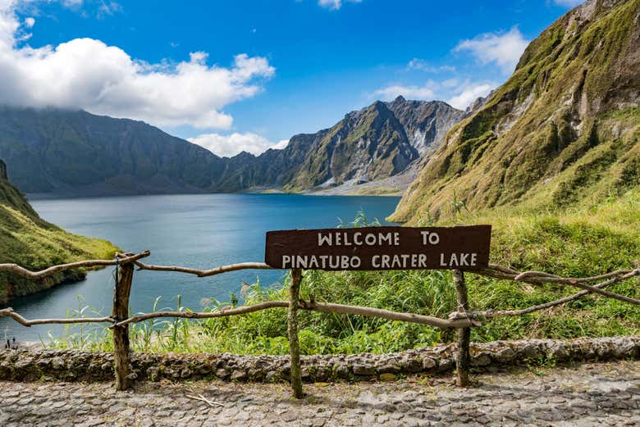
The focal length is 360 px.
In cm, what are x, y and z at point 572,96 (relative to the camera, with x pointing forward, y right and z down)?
(3716, 2583, -1201)

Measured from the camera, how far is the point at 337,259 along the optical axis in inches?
145

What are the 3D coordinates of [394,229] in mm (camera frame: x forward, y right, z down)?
(3643, 745, 156)

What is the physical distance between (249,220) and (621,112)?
62.0 metres

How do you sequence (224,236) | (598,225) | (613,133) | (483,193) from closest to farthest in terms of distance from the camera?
(598,225), (613,133), (483,193), (224,236)

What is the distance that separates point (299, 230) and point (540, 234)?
670 centimetres

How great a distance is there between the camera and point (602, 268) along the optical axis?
6738 millimetres

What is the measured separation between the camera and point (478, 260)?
3707 mm

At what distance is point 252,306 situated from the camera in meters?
4.02

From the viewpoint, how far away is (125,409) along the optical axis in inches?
138

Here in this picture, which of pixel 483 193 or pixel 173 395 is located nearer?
pixel 173 395

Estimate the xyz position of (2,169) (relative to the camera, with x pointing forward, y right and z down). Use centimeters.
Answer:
(5994, -5237, -732)

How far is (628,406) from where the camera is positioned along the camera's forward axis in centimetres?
338

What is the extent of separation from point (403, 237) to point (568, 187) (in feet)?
97.2

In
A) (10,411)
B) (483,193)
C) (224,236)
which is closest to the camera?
(10,411)

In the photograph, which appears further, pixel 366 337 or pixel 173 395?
pixel 366 337

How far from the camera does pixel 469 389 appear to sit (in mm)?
3730

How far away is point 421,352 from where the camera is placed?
4.18m

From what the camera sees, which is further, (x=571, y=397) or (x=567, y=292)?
(x=567, y=292)

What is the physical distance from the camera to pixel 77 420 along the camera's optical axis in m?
3.34

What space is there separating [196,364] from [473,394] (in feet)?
9.77

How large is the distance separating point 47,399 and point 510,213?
16.9 metres

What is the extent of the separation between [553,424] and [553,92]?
1905 inches
